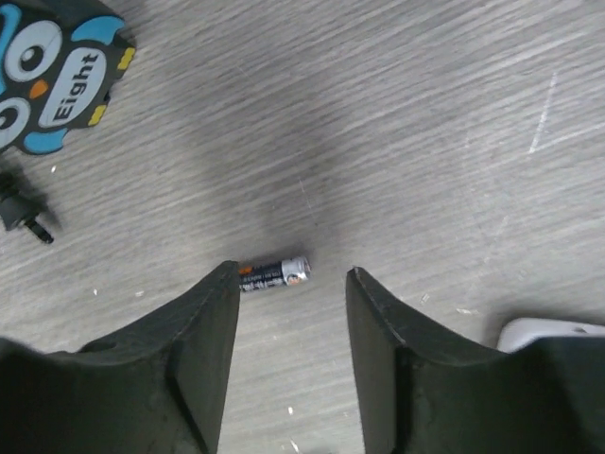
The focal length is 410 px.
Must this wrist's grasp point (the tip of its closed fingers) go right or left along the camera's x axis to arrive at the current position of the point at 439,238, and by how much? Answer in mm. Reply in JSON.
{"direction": "right", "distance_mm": 58}

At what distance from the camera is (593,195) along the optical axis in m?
0.151

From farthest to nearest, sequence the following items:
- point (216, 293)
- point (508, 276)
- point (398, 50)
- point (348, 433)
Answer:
point (348, 433)
point (508, 276)
point (398, 50)
point (216, 293)

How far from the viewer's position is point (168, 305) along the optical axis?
0.102 metres

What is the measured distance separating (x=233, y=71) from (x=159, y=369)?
0.117m

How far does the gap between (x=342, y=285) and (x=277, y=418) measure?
80 mm

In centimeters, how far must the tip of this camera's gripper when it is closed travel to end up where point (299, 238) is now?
2.3

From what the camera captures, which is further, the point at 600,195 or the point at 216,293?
the point at 600,195

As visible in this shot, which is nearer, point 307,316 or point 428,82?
point 428,82

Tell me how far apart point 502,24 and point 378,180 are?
66 mm

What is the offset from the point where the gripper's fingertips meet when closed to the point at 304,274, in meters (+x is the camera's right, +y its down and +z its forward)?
(0.005, 0.002, 0.015)

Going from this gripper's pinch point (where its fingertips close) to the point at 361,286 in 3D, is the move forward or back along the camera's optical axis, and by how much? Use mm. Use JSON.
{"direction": "back", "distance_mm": 32}

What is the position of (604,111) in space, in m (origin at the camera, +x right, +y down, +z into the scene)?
(0.105, -0.040, 0.142)

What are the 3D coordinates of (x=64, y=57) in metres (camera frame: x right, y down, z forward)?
(-0.069, -0.049, 0.116)

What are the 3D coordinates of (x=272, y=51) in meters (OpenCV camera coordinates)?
(-0.011, -0.063, 0.147)

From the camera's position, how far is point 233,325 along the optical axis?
0.139m

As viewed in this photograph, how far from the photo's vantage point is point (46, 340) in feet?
0.654

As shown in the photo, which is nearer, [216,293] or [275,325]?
[216,293]

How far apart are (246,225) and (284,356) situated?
6.5cm

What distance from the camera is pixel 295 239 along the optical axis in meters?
0.169

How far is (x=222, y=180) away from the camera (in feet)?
0.537

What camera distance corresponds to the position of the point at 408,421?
6.7 cm

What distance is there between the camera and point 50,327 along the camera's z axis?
0.196 m

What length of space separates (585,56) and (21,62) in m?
0.171

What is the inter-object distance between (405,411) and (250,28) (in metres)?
0.132

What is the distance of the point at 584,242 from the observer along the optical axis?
157 mm

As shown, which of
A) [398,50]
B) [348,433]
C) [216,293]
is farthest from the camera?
[348,433]
